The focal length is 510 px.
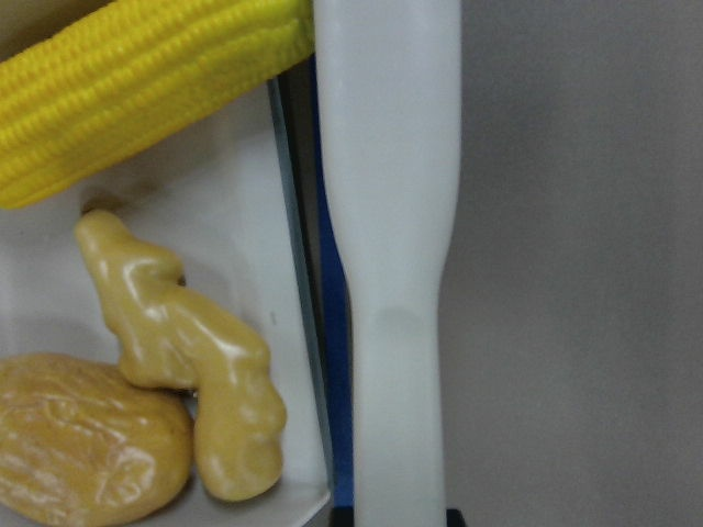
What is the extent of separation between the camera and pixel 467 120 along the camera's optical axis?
0.207 m

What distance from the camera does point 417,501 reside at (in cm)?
12.2

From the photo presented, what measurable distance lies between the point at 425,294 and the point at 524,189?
0.344 feet

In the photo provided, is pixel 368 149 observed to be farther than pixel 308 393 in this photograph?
No

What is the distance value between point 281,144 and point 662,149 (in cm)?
15.2

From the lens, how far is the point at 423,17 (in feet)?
0.389

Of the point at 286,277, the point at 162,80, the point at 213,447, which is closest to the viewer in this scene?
the point at 162,80

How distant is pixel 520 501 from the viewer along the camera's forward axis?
0.218 m

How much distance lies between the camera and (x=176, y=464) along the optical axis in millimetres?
197

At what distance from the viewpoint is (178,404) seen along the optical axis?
208 mm

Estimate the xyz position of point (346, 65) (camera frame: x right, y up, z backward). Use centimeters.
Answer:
(-0.2, 4.7, -12.1)

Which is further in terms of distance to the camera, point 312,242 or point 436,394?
point 312,242

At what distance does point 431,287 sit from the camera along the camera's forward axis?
0.407ft

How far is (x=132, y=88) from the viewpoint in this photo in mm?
173

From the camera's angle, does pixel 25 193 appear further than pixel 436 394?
Yes

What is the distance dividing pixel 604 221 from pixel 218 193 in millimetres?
161

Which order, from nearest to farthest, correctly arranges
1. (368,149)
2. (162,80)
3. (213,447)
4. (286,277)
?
(368,149), (162,80), (213,447), (286,277)

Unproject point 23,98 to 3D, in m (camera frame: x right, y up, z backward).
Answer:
(-0.115, 0.057, -0.177)

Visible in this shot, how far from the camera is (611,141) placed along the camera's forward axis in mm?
201

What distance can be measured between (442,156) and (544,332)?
11.9cm

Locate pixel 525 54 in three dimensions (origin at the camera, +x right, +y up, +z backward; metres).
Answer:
(0.069, 0.083, -0.202)

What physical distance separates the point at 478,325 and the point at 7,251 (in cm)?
21.6

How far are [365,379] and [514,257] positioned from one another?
110 mm
